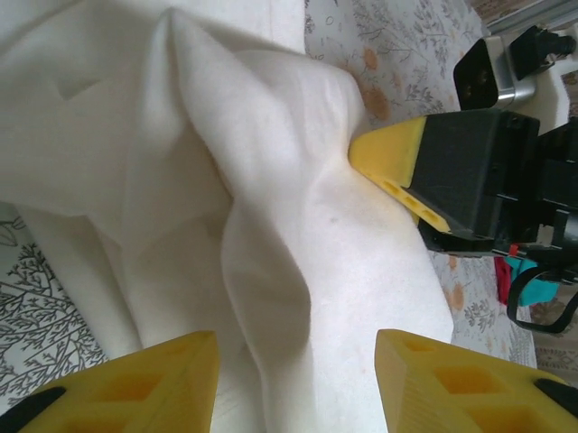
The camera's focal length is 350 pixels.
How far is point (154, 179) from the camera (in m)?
0.122
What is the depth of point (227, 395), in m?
0.130
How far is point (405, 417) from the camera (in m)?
0.073
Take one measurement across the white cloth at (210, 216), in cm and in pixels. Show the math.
Physical size: about 16.7 cm
Edge pixels: (23, 216), (408, 216)
Size in pixels = 408 - 23 = 385 px
